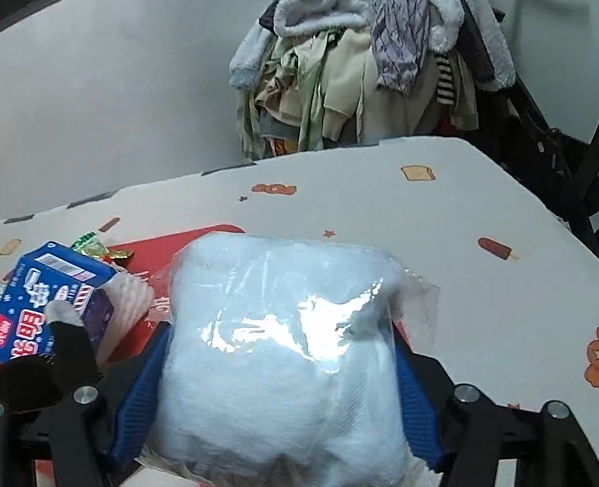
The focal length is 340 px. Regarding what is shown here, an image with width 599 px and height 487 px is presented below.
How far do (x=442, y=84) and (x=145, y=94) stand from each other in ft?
2.975

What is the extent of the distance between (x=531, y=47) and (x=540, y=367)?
126.5cm

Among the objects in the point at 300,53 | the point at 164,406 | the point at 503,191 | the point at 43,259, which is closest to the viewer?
the point at 164,406

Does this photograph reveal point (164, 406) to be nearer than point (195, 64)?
Yes

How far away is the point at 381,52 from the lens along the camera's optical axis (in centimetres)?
60.6

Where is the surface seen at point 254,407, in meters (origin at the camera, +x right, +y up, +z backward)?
(-0.012, -0.044, -0.084)

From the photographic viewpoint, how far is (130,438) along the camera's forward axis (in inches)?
2.59

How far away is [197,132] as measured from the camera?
1.122 metres

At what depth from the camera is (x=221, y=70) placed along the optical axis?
103.6cm

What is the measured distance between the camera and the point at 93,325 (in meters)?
0.209

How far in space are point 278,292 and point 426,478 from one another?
0.152 metres

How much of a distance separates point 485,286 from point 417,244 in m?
0.082

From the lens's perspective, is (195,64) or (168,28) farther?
(195,64)

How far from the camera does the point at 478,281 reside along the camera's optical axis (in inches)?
10.53

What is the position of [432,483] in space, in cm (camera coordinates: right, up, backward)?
(7.9, -13.7, -15.1)

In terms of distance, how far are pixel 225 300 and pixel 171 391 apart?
1.34 inches

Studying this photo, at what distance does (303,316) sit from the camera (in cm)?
10.1

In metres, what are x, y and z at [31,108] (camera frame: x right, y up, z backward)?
(-0.899, 0.461, -0.829)

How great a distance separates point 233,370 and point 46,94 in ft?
4.025

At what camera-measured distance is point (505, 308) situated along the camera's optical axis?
0.787 ft

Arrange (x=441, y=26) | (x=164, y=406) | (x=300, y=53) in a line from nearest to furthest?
(x=164, y=406), (x=441, y=26), (x=300, y=53)

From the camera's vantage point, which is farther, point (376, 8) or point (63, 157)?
point (63, 157)

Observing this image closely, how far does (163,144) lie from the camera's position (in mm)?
1100
